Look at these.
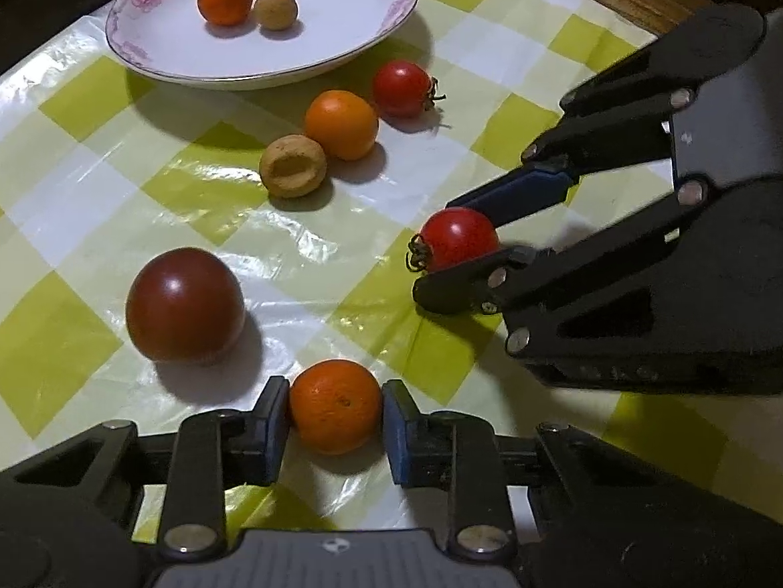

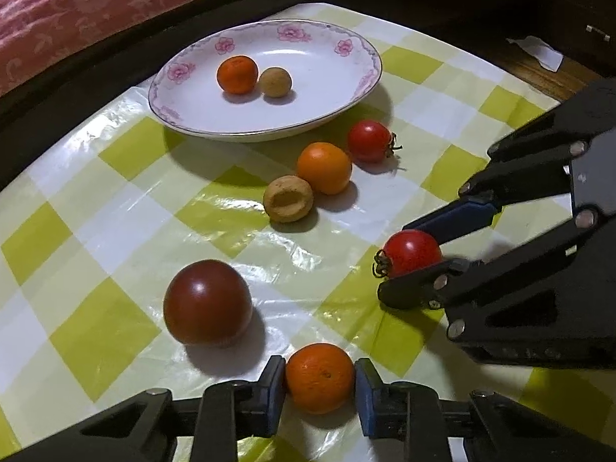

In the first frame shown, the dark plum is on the left.
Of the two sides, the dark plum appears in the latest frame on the left.
